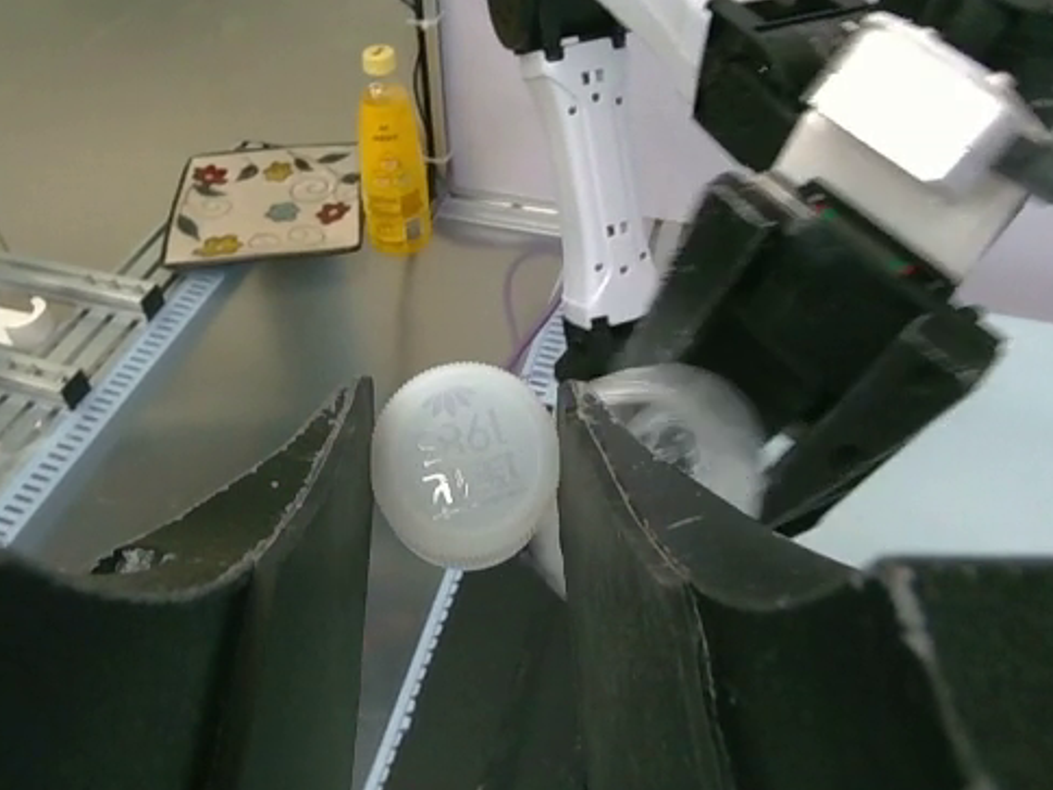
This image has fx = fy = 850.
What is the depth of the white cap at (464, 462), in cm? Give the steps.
Physical span ≈ 3.3 cm
Edges: (464, 362), (464, 569)
Apparent span = 569 - 362 = 207 px
Distance = focal length · physical span / apparent span = 850 · 3.3 / 207 = 13.6 cm
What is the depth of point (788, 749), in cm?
5.0
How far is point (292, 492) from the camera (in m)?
0.090
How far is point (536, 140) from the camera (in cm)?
92.1
